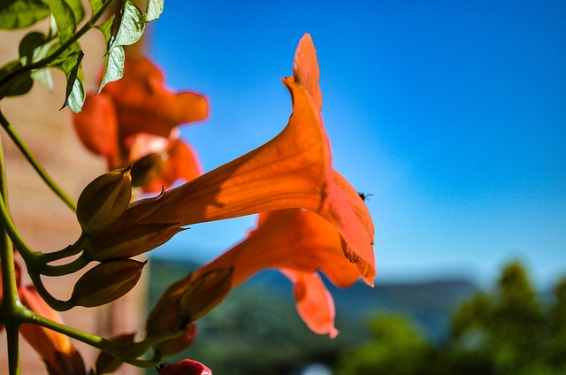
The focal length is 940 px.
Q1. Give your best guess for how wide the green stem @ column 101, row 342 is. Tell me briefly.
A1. Somewhere near 0.3 cm.

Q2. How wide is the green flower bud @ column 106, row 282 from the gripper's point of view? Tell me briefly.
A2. About 1.0 cm, judging by the image.

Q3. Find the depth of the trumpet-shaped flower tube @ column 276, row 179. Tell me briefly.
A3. Close to 25.1 cm.

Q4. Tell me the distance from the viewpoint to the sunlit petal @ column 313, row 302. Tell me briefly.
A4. 32.4 cm or so.

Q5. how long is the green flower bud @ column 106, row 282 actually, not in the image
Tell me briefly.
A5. Looks like 2.1 cm.

